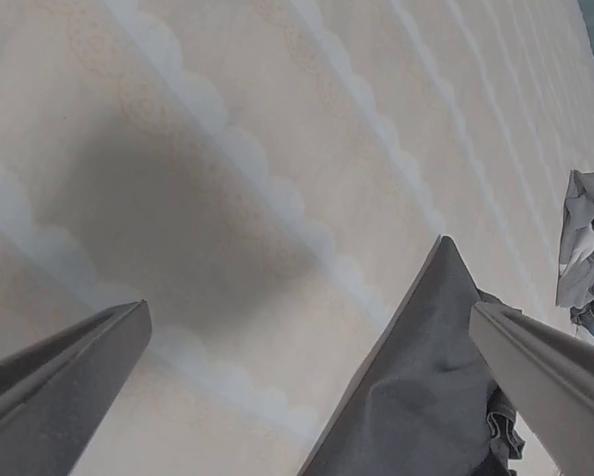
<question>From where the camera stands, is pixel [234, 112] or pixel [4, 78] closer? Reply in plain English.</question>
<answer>Pixel [4, 78] is nearer.</answer>
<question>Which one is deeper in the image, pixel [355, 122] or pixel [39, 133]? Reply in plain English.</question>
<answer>I think pixel [355, 122].</answer>
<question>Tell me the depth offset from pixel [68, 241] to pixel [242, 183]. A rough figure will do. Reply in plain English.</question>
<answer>I'd say 4 cm.</answer>
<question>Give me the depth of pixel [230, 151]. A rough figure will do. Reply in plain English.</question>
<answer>14 cm.</answer>
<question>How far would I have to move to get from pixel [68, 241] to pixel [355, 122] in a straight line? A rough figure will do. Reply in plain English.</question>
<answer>It comes to 15 cm.</answer>
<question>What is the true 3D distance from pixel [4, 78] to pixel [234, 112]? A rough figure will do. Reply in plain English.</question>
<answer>Somewhere around 9 cm.</answer>
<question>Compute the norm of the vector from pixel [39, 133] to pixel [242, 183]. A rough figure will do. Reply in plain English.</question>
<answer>Straight line: 8 cm.</answer>
